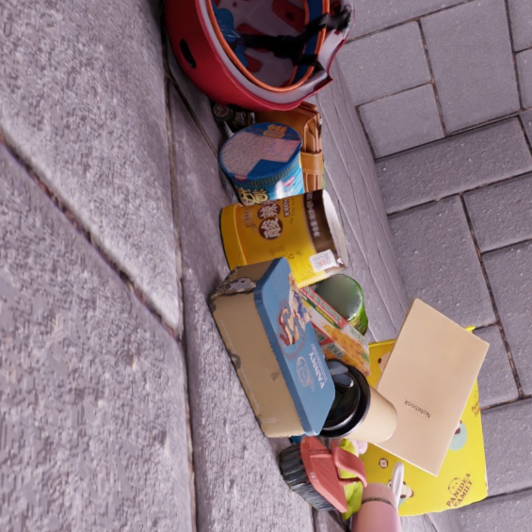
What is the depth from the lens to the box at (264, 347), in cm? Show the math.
Edges: (243, 266), (315, 435)
Real size across the line of sight: about 18.1 cm
Size in pixels = sqrt((315 - 243)^2 + (435 - 266)^2) = 184 px
Focal length: about 860 px
Depth = focal length * real size / size in pixels = 860 * 18.1 / 184 = 84.6 cm
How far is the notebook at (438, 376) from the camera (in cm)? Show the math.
Edges: (449, 318), (394, 456)
Real size across the line of sight: about 20.5 cm
Size in pixels = sqrt((449 - 394)^2 + (456 - 318)^2) = 149 px
Depth = focal length * real size / size in pixels = 860 * 20.5 / 149 = 118.3 cm
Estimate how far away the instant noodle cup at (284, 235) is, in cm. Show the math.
Edges: (221, 238), (345, 238)
Real size across the line of sight: about 13.7 cm
Size in pixels = 345 - 221 = 124 px
Depth = focal length * real size / size in pixels = 860 * 13.7 / 124 = 95.0 cm
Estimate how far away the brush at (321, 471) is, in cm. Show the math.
Edges: (281, 473), (365, 473)
Real size across the line of sight: about 9.1 cm
Size in pixels = 365 - 281 = 84 px
Depth = focal length * real size / size in pixels = 860 * 9.1 / 84 = 93.2 cm
